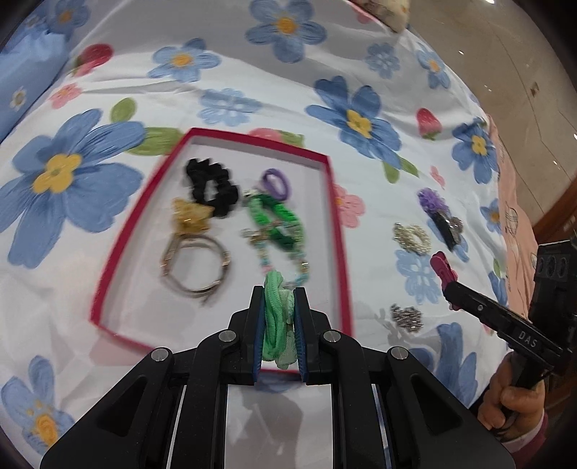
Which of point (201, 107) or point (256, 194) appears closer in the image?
point (256, 194)

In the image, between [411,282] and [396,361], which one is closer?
[396,361]

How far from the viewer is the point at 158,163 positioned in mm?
247

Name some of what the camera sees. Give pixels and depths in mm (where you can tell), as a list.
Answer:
- flower-printed bedsheet (252, 108): 360 mm
- light green hair tie (277, 320)

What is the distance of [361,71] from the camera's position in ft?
1.367

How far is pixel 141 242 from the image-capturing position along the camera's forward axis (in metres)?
0.189

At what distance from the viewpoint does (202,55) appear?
0.325 meters

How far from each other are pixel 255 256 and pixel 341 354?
162 millimetres

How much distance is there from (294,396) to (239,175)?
253 mm

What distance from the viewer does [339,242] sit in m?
0.229

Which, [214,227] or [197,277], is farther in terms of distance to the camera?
[214,227]

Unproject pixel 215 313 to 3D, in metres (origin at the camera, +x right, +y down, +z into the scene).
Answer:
(-0.053, 0.065, 0.178)

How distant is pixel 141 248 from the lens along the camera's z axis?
0.609 ft

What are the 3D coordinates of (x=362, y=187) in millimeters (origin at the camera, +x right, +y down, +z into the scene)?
(141, -84, 345)

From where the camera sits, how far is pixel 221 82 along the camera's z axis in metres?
0.349

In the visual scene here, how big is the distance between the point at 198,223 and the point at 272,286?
0.123m

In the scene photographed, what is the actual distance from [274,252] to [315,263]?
0.045m

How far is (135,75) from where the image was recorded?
0.924ft
